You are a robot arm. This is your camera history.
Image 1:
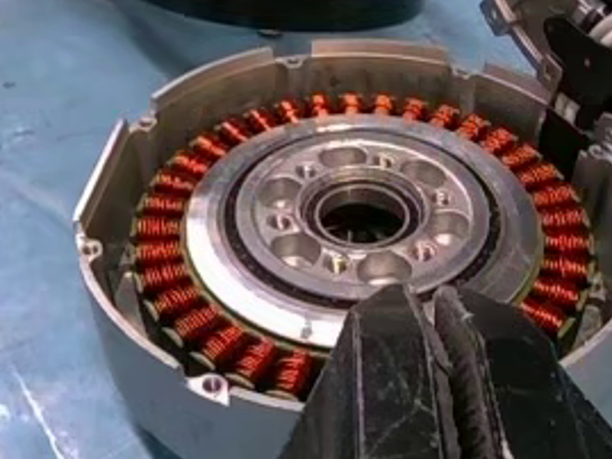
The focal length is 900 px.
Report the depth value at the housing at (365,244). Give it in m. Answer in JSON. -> {"value_m": 0.160}
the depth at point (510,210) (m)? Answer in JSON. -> {"value_m": 0.153}
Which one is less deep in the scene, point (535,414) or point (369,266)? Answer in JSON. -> {"value": "point (535,414)"}
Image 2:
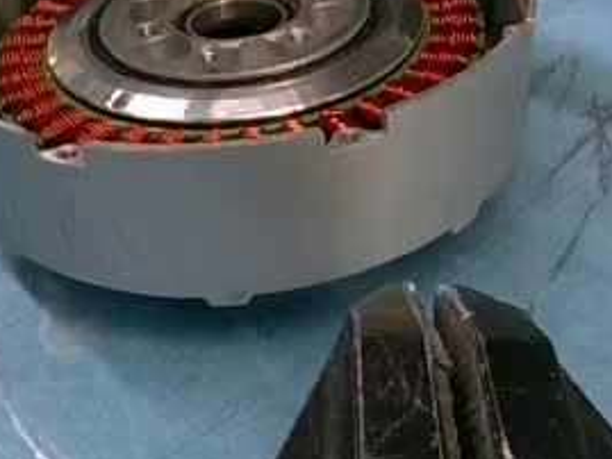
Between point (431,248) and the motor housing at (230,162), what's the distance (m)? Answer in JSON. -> {"value_m": 0.045}
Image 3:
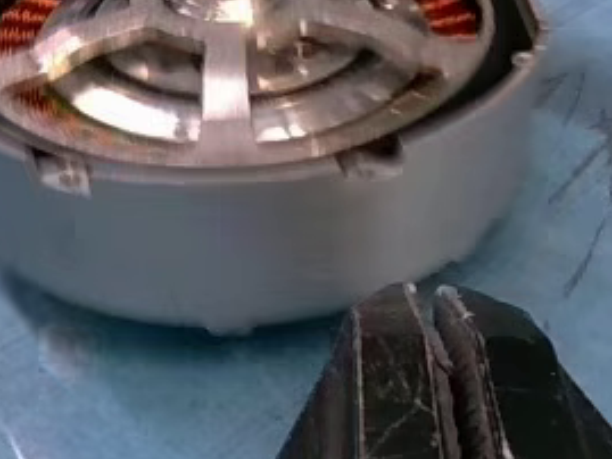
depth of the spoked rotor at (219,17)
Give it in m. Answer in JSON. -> {"value_m": 0.125}
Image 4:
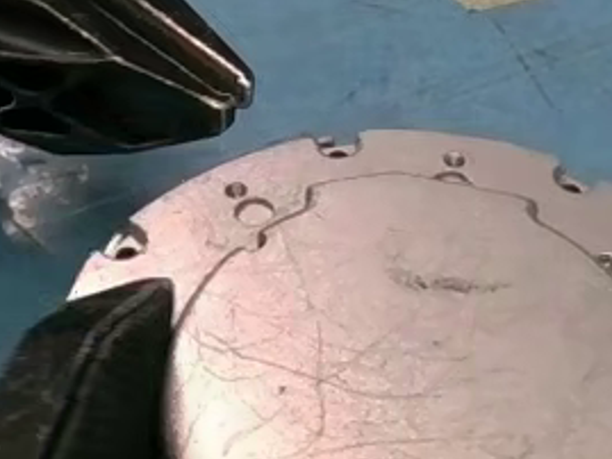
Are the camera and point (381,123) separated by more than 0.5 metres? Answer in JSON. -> {"value": false}
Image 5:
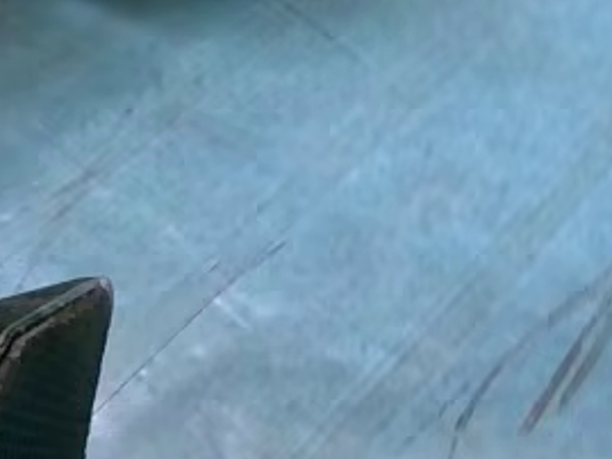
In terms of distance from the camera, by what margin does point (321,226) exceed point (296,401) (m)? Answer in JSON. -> {"value_m": 0.020}
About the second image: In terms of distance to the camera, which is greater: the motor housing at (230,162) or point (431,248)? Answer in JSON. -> {"value": "point (431,248)"}
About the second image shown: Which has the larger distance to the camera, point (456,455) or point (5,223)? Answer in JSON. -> {"value": "point (5,223)"}
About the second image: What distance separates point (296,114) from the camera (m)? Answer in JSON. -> {"value_m": 0.124}
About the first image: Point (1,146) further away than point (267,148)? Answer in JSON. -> {"value": true}
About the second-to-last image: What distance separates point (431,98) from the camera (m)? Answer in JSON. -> {"value_m": 0.200}
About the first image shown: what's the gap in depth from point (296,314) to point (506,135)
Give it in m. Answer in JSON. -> {"value_m": 0.035}
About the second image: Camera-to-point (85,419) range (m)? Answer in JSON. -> {"value_m": 0.121}
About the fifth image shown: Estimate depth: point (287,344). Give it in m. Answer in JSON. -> {"value_m": 0.140}
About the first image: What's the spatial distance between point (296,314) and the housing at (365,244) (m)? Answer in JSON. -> {"value_m": 0.028}
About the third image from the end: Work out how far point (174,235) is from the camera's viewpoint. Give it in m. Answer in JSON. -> {"value_m": 0.107}
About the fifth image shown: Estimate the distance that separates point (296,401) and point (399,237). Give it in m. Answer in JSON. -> {"value_m": 0.033}
